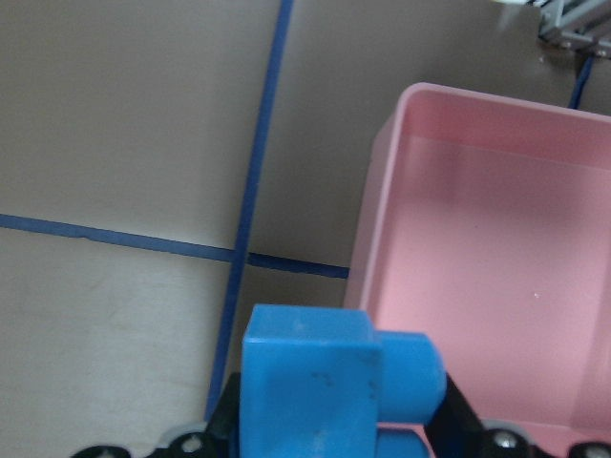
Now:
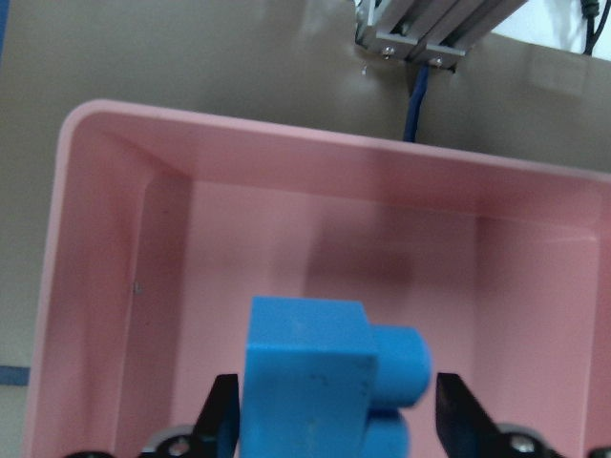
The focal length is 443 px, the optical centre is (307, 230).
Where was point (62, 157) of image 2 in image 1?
[401, 116]
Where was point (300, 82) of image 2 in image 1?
[493, 65]
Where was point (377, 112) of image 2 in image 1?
[549, 90]
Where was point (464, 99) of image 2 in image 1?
out of view
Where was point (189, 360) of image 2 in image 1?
[399, 263]
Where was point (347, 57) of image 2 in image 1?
[530, 47]
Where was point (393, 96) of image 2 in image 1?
[562, 79]
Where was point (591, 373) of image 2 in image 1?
out of view
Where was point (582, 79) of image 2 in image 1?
out of view
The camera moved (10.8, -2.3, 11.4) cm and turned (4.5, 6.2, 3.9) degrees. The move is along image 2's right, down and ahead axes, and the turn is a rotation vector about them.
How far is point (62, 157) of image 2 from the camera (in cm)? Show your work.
Match in image 1: (401, 116)
Lens distortion: small
With the camera's turn undone = (401, 116) rotated by (-4.5, -6.2, -3.9) degrees = (344, 150)
Parallax in x = 344 - 62 = 282 px
Pixels from centre = 344 - 307 = 37 px
Depth = (focal length * move right - pixels from centre * move ahead) / parallax = (443 * 10.8 - 37 * 11.4) / 282 = (4784.4 - 421.8) / 282 = 4362.6 / 282 = 15.5 cm
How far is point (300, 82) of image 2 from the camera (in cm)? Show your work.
Match in image 1: (493, 65)
Lens distortion: small
With the camera's turn undone = (493, 65) rotated by (-4.5, -6.2, -3.9) degrees = (425, 99)
Parallax in x = 425 - 300 = 125 px
Pixels from centre = 425 - 307 = 118 px
Depth = (focal length * move right - pixels from centre * move ahead) / parallax = (443 * 10.8 - 118 * 11.4) / 125 = (4784.4 - 1345.2) / 125 = 3439.2 / 125 = 27.5 cm
